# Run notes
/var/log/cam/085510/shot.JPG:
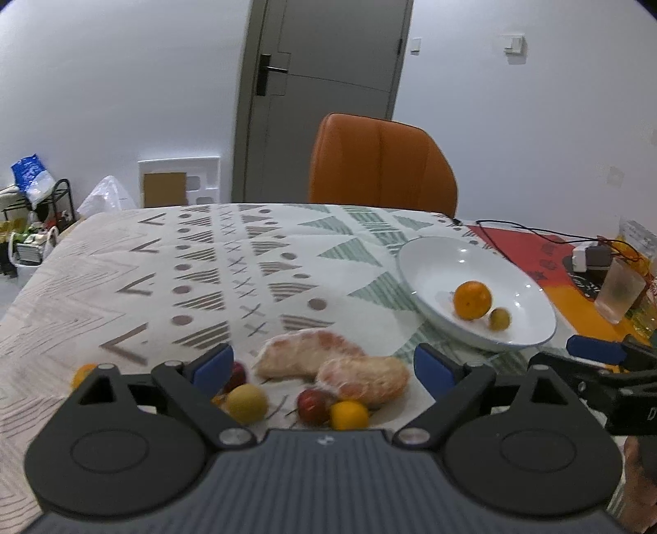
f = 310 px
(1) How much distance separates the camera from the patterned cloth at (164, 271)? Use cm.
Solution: 29.9
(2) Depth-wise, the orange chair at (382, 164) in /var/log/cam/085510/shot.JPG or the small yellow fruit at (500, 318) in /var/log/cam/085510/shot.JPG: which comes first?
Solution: small yellow fruit
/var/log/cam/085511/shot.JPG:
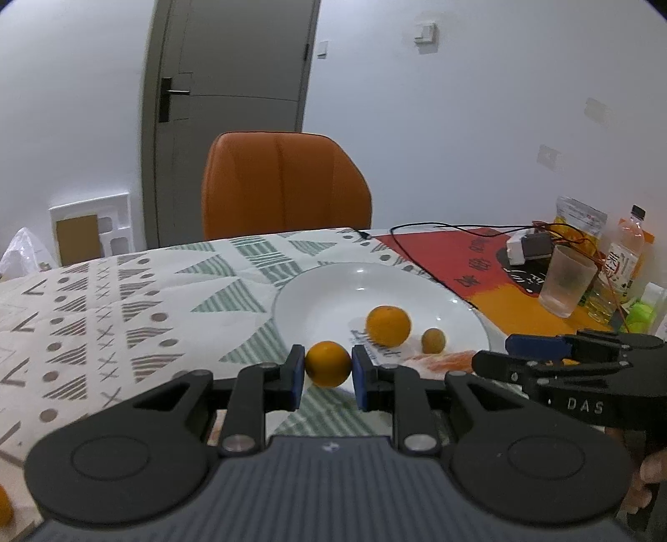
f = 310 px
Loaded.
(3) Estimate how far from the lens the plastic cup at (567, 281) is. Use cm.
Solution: 38.5
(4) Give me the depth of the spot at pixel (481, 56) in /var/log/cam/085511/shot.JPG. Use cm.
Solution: 69.3
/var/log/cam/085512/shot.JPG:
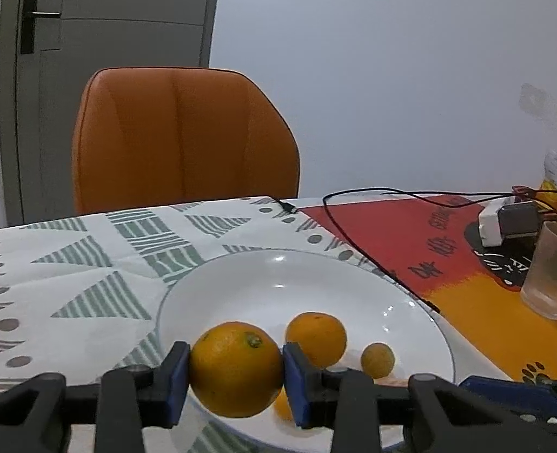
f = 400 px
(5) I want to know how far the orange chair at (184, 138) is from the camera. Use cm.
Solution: 76.1
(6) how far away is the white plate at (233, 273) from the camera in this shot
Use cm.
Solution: 32.0
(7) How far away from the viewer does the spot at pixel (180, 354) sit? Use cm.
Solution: 12.3
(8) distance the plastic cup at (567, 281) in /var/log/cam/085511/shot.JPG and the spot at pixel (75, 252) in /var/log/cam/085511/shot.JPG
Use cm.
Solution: 184.2
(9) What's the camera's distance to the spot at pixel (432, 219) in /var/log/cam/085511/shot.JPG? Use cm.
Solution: 104.0
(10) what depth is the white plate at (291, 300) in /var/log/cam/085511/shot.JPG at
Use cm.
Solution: 29.6
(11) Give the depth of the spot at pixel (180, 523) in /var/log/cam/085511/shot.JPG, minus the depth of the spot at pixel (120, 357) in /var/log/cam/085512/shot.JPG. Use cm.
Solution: -21.4
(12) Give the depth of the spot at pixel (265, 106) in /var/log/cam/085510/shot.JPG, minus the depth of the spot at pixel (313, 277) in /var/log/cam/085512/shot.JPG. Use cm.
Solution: 107.0
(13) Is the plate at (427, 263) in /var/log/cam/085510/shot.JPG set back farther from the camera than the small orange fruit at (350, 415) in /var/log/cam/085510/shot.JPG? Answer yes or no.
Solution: yes
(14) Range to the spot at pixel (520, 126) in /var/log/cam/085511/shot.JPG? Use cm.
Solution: 67.6
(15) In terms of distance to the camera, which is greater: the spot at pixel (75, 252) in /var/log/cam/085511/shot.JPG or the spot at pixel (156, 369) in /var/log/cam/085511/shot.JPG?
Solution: spot at pixel (75, 252) in /var/log/cam/085511/shot.JPG
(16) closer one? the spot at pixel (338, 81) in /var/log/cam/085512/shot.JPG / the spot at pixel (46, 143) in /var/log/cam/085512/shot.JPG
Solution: spot at pixel (338, 81) in /var/log/cam/085512/shot.JPG
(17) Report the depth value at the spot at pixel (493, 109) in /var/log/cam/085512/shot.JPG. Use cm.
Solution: 76.0
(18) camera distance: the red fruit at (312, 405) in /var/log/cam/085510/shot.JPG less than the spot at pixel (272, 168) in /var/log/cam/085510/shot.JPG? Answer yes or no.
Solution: yes
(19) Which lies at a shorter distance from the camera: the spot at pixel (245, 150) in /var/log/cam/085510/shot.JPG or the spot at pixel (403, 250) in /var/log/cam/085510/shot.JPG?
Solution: spot at pixel (403, 250) in /var/log/cam/085510/shot.JPG
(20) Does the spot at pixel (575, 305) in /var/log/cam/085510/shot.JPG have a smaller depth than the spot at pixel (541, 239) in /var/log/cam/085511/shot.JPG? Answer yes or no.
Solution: yes
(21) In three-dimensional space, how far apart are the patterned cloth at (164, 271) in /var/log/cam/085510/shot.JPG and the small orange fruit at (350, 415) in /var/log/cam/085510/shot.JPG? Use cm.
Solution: 24.2
